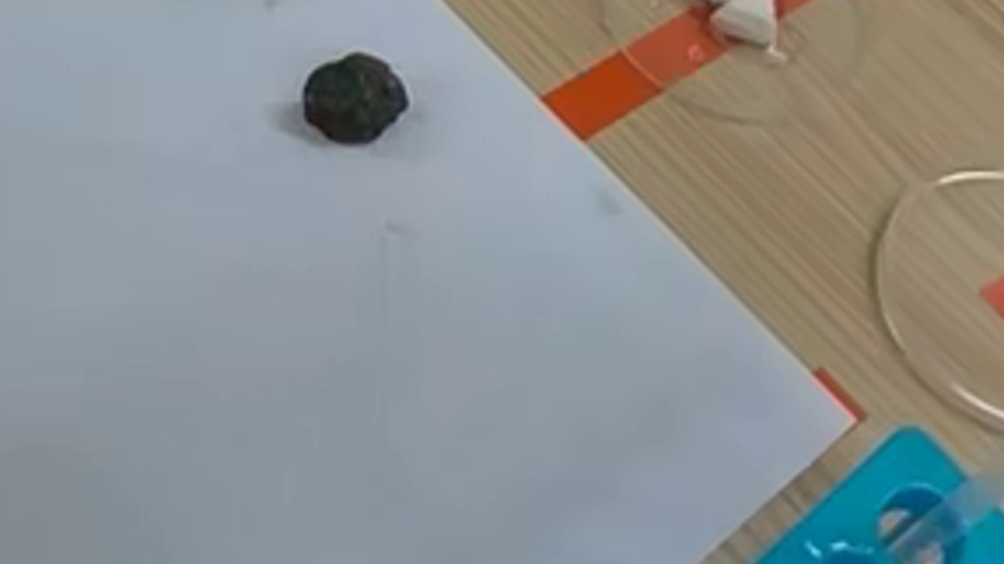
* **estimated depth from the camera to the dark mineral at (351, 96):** 382 millimeters.
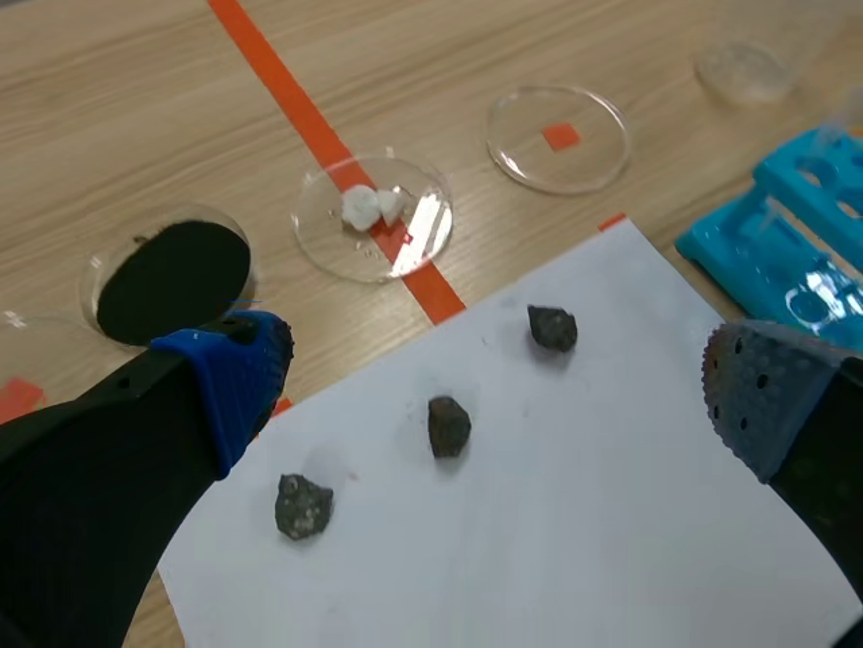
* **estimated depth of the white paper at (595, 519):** 237 millimeters.
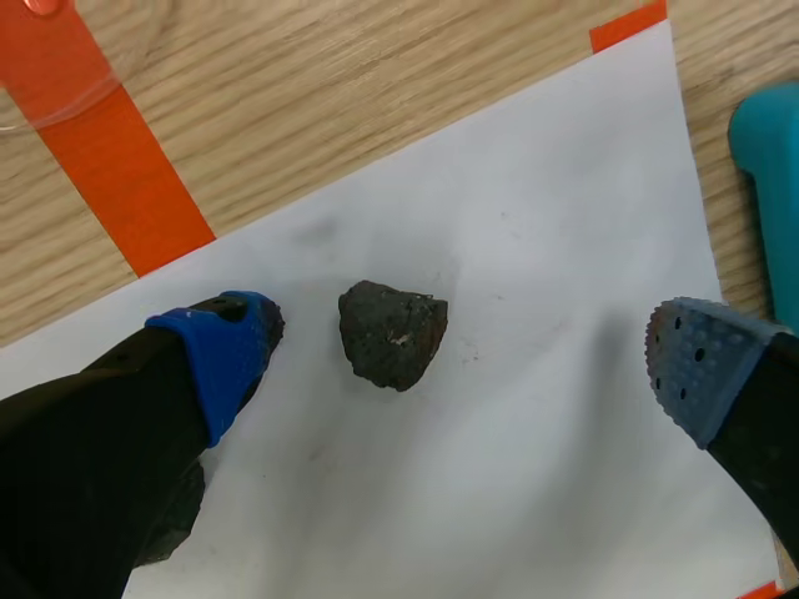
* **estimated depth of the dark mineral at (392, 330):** 108 millimeters.
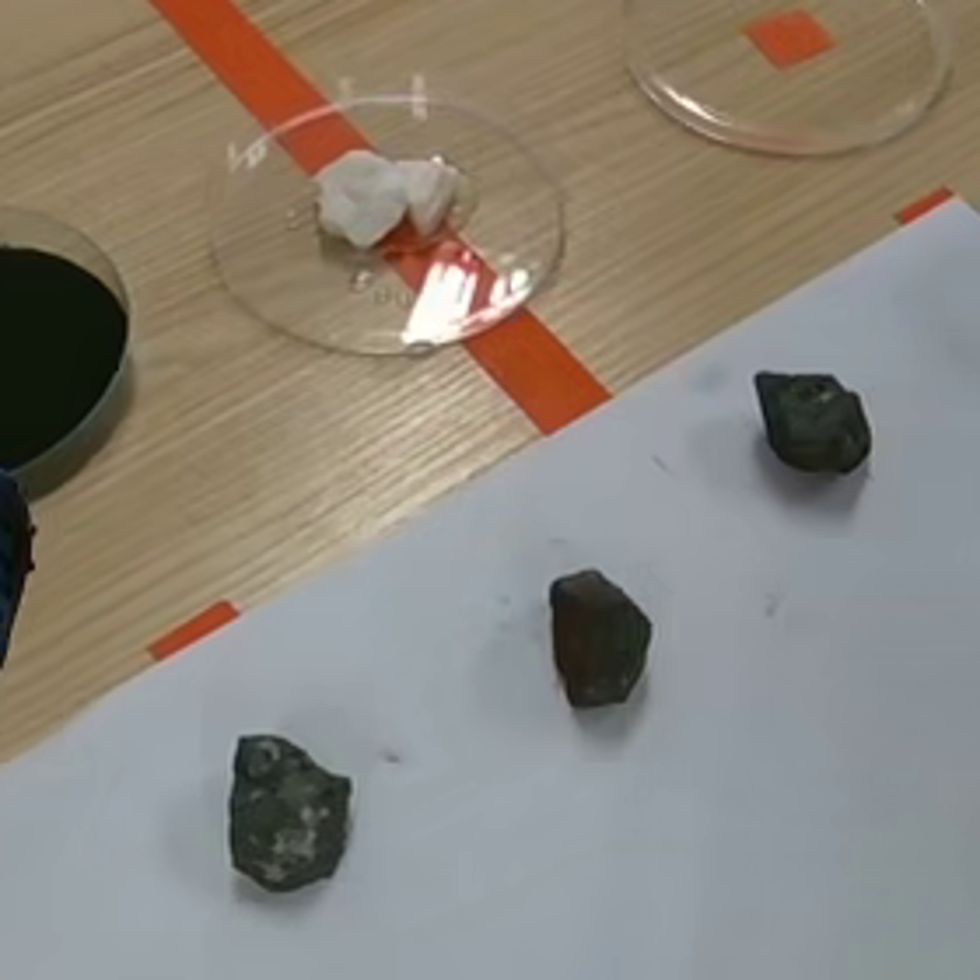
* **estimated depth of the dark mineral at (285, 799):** 253 millimeters.
